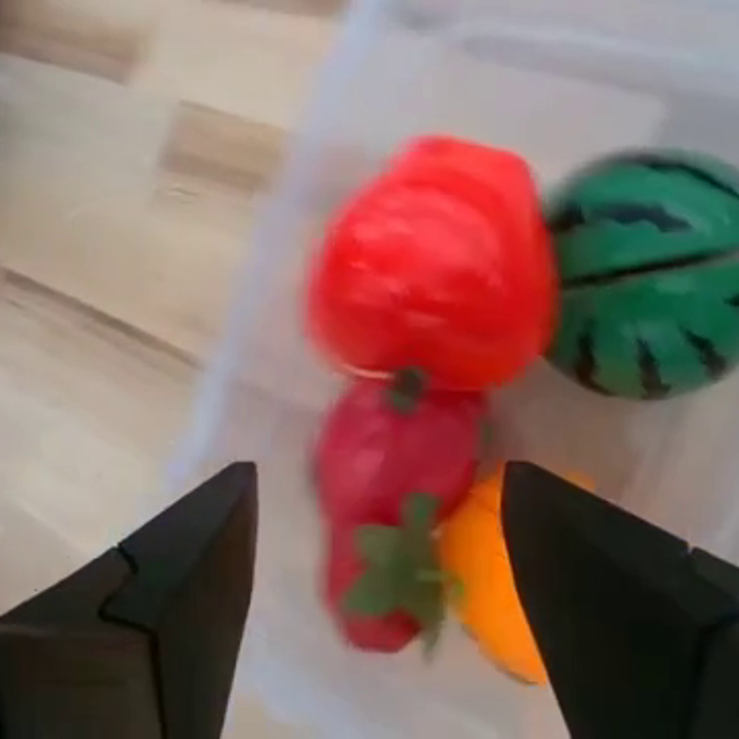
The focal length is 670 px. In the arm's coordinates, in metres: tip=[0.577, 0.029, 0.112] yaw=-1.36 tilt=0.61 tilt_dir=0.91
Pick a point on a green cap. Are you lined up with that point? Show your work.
Green cap: pixel (395, 565)
Going straight down, the gripper lands at: (482, 469)
Offset right in the picture ≈ -0.016 m
Offset up in the picture ≈ -0.022 m
Picture right, in the arm's axes = (cos(yaw), sin(yaw)) = (cos(-1.36), sin(-1.36)) = (0.209, -0.978)
Picture up, in the arm's axes = (-sin(yaw), cos(yaw)) = (0.978, 0.209)
Move = offset right × picture right + offset up × picture up = -0.016 × (0.209, -0.978) + (-0.022) × (0.978, 0.209) = (-0.025, 0.011) m
Target = tip + move = (0.577, 0.029) + (-0.025, 0.011) = (0.552, 0.040) m
Distance to move = √((-0.025)² + 0.011²) = 0.027 m
Lined up (within 0.02 m)? 0.027 ≥ 0.02, so no
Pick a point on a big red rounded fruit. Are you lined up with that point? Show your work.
Big red rounded fruit: pixel (436, 259)
Going straight down, the gripper lands at: (482, 469)
Offset right in the picture ≈ 0.001 m
Offset up in the picture ≈ 0.045 m
Picture right, in the arm's axes = (cos(yaw), sin(yaw)) = (cos(-1.36), sin(-1.36)) = (0.209, -0.978)
Picture up, in the arm's axes = (-sin(yaw), cos(yaw)) = (0.978, 0.209)
Move = offset right × picture right + offset up × picture up = 0.001 × (0.209, -0.978) + 0.045 × (0.978, 0.209) = (0.044, 0.008) m
Target = tip + move = (0.577, 0.029) + (0.044, 0.008) = (0.621, 0.037) m
Distance to move = √(0.044² + 0.008²) = 0.045 m
Lined up (within 0.02 m)? 0.045 ≥ 0.02, so no
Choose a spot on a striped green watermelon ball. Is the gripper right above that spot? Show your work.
Striped green watermelon ball: pixel (668, 267)
Going straight down, the gripper lands at: (482, 469)
Offset right in the picture ≈ 0.045 m
Offset up in the picture ≈ 0.044 m
Picture right, in the arm's axes = (cos(yaw), sin(yaw)) = (cos(-1.36), sin(-1.36)) = (0.209, -0.978)
Picture up, in the arm's axes = (-sin(yaw), cos(yaw)) = (0.978, 0.209)
Move = offset right × picture right + offset up × picture up = 0.045 × (0.209, -0.978) + 0.044 × (0.978, 0.209) = (0.052, -0.035) m
Target = tip + move = (0.577, 0.029) + (0.052, -0.035) = (0.629, -0.006) m
Distance to move = √(0.052² + (-0.035)²) = 0.063 m
Lined up (within 0.02 m)? 0.063 ≥ 0.02, so no
